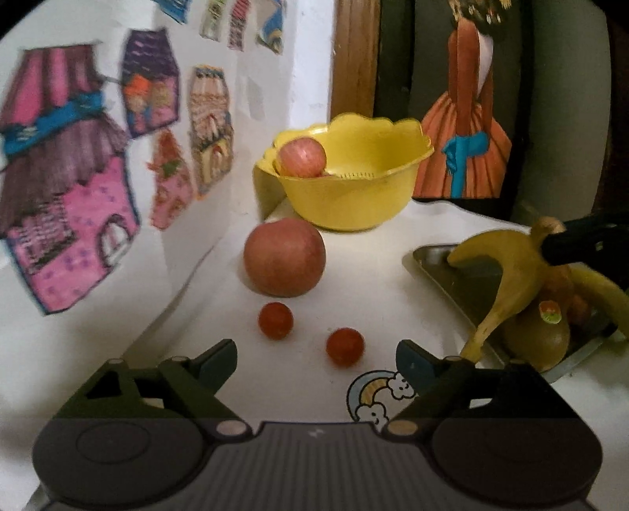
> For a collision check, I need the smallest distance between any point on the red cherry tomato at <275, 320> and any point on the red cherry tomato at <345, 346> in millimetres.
30
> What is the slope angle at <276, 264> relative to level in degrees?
72
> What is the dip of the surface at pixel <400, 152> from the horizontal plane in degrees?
84
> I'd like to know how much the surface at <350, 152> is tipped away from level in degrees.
88
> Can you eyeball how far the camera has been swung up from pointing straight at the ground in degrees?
61
